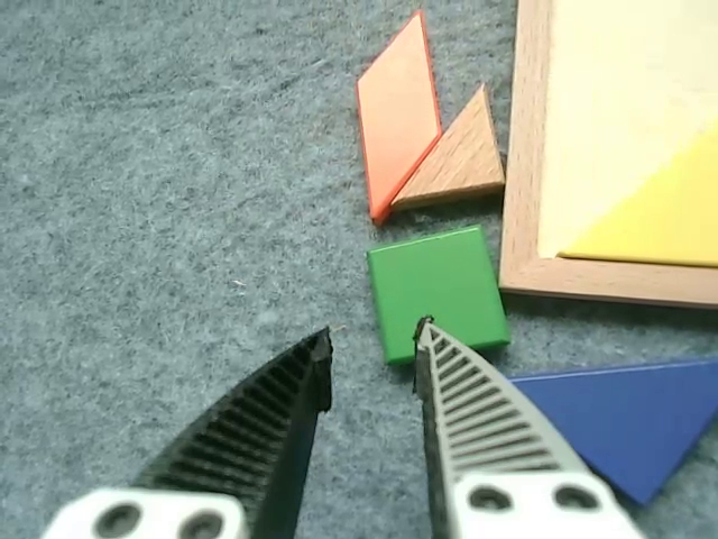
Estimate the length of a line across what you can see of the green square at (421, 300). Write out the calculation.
Physical span ≈ 3.5 cm
Edges: (376, 311), (496, 284)
Span in the image = sqrt((496 - 376)^2 + (311 - 284)^2) = 123 px
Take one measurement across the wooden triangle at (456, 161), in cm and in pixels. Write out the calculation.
Physical span ≈ 2.3 cm
Edges: (435, 145), (496, 191)
Span in the image = sqrt((496 - 435)^2 + (191 - 145)^2) = 76 px
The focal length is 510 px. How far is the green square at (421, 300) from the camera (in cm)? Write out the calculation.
Distance from the camera = focal length * physical span / span in the image = 510 * 3.5 / 123 = 14.5 cm
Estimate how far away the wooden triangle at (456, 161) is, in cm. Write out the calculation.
Distance from the camera = focal length * physical span / span in the image = 510 * 2.3 / 76 = 15.4 cm
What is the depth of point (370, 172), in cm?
15.9
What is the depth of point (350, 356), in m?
0.156
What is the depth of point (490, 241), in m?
0.154
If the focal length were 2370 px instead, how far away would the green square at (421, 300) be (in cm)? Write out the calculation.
Distance from the camera = focal length * physical span / span in the image = 2370 * 3.5 / 123 = 67.4 cm
